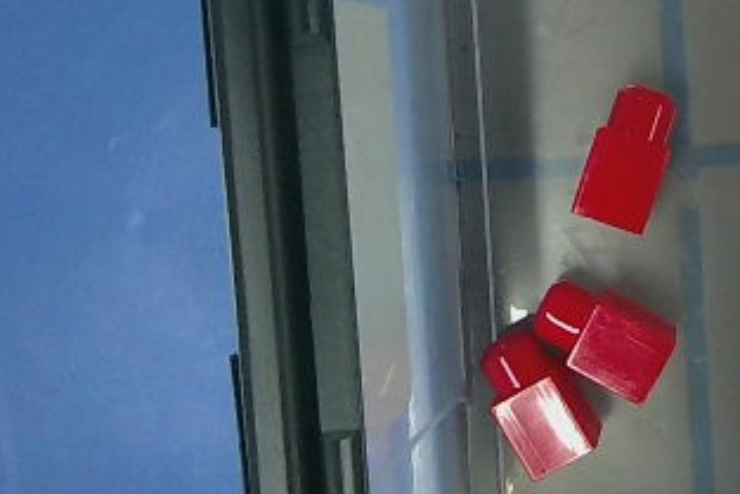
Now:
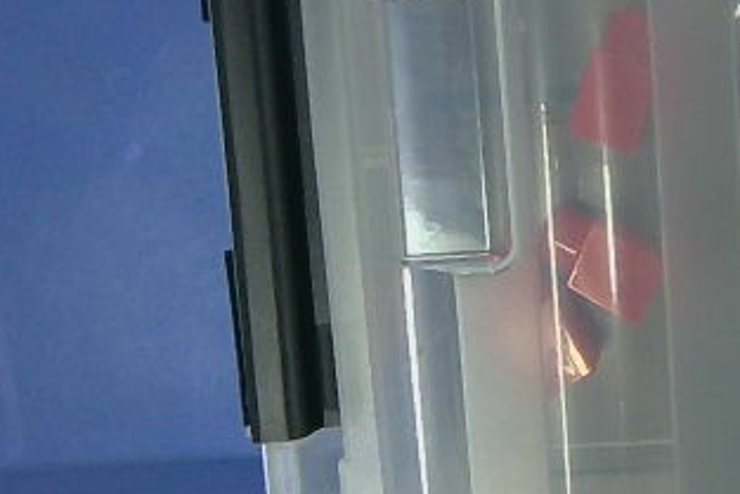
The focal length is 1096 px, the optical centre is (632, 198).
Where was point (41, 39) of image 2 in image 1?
[43, 103]
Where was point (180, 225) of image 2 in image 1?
[182, 292]
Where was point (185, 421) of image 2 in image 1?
[184, 487]
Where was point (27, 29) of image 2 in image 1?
[29, 93]
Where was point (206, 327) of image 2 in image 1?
[207, 393]
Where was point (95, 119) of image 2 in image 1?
[97, 184]
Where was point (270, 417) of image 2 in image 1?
out of view
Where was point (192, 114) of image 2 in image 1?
[195, 181]
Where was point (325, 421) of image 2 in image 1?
out of view
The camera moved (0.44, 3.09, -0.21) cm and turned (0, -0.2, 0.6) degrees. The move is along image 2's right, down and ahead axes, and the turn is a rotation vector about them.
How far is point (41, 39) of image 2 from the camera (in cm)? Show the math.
Match in image 1: (43, 103)
Lens distortion: small
With the camera's turn undone = (43, 103) rotated by (0, 0.2, -0.6) degrees = (47, 109)
Shift in y = 109 - 39 = 70 px
Pixels from centre = 109 - 198 = -89 px
Depth = (focal length * move down - pixels from centre * move ahead) / shift = (1096 * 3.09 - (-89) * (-0.21)) / 70 = (3386.64 - 18.69) / 70 = 3367.95 / 70 = 48.1 cm
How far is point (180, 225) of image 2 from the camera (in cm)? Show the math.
Match in image 1: (182, 292)
Lens distortion: small
With the camera's turn undone = (182, 292) rotated by (0, 0.2, -0.6) degrees = (187, 297)
Shift in y = 297 - 225 = 72 px
Pixels from centre = 297 - 198 = 99 px
Depth = (focal length * move down - pixels from centre * move ahead) / shift = (1096 * 3.09 - 99 * (-0.21)) / 72 = (3386.64 - (-20.79)) / 72 = 3407.43 / 72 = 47.3 cm
